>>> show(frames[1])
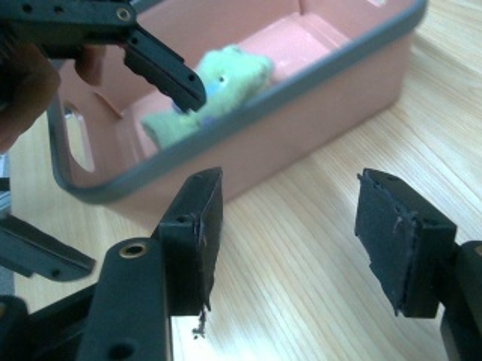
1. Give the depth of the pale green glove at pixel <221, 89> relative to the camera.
About 25.8 cm
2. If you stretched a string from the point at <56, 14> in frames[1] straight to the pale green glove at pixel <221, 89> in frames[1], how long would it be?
About 13.8 cm
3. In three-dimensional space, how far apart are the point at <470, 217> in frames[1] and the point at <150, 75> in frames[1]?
About 20.8 cm
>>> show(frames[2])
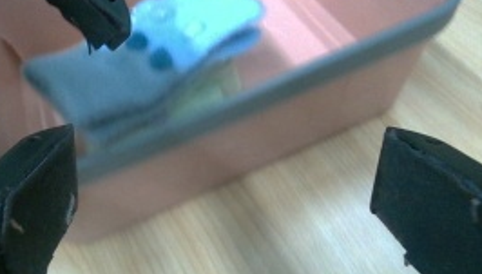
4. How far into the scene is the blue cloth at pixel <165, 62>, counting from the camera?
About 20.8 cm
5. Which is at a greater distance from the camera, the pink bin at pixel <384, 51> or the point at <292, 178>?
The point at <292, 178>
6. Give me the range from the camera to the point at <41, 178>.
About 6.9 cm
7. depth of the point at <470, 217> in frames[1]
About 20.1 cm
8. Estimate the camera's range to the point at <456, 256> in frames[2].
About 7.7 cm
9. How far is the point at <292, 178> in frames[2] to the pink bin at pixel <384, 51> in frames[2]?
About 9.2 cm
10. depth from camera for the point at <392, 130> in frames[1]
About 25.1 cm
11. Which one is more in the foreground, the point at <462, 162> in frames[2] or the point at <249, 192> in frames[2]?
The point at <462, 162> in frames[2]
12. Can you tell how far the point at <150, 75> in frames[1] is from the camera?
About 15.4 cm
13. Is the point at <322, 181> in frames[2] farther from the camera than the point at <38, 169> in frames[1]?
No
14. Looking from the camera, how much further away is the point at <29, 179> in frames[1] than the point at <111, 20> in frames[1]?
About 21.6 cm
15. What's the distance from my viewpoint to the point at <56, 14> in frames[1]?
About 13.2 cm
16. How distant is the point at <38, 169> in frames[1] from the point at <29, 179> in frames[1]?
About 1.4 cm
